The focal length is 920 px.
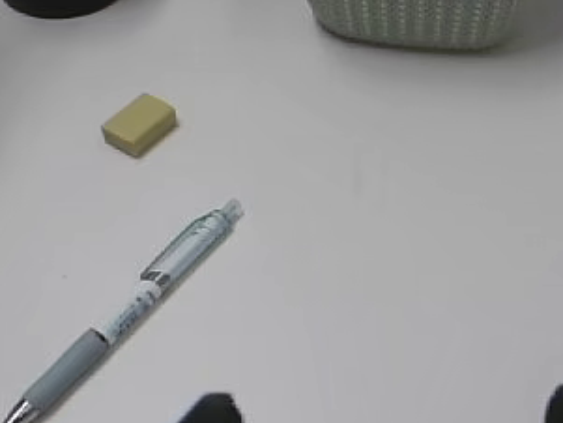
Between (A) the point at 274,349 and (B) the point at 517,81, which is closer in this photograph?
(A) the point at 274,349

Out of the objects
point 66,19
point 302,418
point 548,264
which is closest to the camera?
point 302,418

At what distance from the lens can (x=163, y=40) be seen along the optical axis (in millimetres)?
536

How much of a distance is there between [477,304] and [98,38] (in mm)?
270

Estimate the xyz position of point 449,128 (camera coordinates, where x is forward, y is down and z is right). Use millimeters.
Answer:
(477, -44, 88)

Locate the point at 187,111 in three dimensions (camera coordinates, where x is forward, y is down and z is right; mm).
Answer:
(497, -52, -48)

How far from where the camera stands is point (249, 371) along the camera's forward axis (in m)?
0.389

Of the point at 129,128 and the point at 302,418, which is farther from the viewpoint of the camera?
the point at 129,128

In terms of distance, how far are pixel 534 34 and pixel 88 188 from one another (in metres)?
0.261

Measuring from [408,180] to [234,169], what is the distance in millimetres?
87

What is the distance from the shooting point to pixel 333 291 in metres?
0.413

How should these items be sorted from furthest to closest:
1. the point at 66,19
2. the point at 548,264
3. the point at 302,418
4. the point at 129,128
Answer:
the point at 66,19 > the point at 129,128 > the point at 548,264 > the point at 302,418

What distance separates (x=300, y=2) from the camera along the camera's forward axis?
553 millimetres

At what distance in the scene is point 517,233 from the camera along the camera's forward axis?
428mm

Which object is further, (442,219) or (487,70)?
(487,70)

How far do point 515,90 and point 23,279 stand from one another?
26.7 cm

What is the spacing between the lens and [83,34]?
0.543 metres

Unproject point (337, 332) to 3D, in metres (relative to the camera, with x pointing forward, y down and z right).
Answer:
(0.399, 0.053, 0.024)

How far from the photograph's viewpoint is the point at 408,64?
51.2cm

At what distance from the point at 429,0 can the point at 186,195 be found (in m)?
0.162

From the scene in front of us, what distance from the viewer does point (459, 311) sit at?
0.400m

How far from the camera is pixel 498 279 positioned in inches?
16.15

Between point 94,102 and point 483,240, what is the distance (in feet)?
0.716
